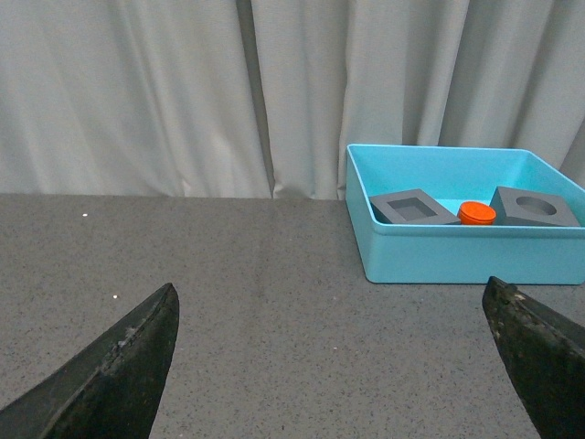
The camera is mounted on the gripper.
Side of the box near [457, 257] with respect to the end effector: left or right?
Right
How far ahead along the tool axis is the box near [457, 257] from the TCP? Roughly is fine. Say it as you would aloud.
Twenty-nine centimetres
